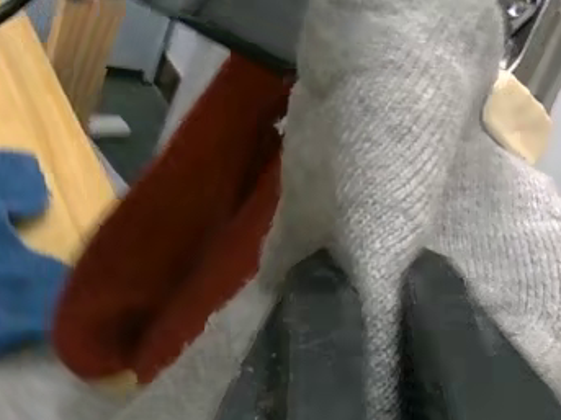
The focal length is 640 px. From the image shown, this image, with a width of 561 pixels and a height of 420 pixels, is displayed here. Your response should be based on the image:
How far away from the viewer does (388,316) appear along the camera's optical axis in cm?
8.0

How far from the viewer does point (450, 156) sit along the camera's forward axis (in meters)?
0.093

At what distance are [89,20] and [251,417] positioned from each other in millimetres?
472

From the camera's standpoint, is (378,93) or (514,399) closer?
(514,399)

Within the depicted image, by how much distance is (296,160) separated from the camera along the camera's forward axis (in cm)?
9.8

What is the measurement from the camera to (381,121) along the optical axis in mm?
87

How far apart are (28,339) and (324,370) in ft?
0.765

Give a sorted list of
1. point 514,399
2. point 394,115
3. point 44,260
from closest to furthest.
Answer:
point 514,399 < point 394,115 < point 44,260

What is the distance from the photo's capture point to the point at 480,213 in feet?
0.333

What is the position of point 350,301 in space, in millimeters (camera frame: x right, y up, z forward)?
(9, -11, 79)

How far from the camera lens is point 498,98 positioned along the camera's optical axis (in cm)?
11.6

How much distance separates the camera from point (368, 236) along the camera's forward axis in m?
0.084

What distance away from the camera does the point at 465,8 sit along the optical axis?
0.093 metres

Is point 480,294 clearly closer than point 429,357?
No

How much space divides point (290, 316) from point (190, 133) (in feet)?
0.323

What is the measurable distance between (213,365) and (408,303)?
41 millimetres

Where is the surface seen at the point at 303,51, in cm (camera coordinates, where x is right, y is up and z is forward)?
(0.4, 2.5, 9.9)

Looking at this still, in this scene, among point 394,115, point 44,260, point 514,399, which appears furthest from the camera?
point 44,260

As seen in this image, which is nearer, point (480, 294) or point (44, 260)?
point (480, 294)

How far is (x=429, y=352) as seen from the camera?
69 mm

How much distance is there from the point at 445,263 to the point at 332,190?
1.9cm

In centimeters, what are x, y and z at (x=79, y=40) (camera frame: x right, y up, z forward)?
(-15.4, 13.0, 49.3)
